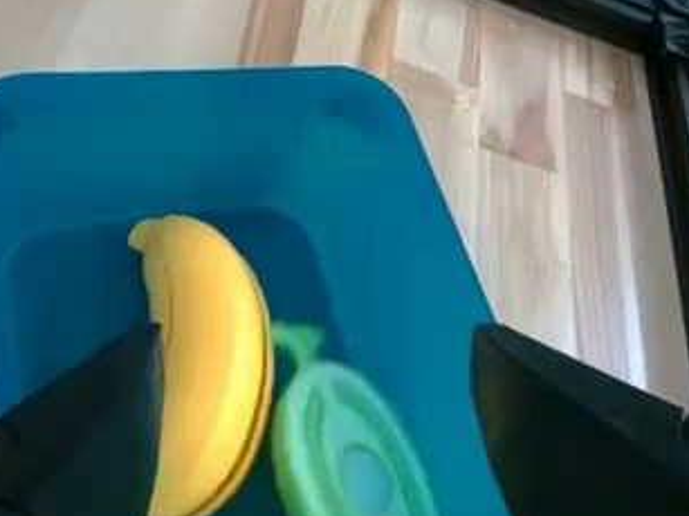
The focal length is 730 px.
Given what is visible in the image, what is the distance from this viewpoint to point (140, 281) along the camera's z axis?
0.235 m

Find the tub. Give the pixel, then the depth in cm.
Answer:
[225, 167], 24.2 cm

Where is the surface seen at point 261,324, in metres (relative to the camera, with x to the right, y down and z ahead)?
(-0.025, 0.019, 0.214)

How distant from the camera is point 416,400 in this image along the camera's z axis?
22.7 centimetres

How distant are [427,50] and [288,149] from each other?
129 mm

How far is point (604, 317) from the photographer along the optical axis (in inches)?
12.02

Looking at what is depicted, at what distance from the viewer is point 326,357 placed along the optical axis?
24.8 cm

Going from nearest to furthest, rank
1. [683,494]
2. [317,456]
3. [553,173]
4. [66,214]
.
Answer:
[683,494] → [317,456] → [66,214] → [553,173]

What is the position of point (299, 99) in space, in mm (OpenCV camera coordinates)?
(-14, -49, 225)

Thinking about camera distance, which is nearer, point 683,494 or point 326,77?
point 683,494

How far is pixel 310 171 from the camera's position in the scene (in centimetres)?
25.4

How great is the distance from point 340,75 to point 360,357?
0.304 feet

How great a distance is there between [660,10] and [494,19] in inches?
3.61

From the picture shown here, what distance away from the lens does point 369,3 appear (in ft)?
1.129

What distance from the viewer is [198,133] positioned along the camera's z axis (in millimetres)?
222

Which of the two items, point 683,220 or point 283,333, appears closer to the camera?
point 283,333

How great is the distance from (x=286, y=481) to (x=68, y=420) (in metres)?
0.137

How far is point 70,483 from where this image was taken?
66 millimetres
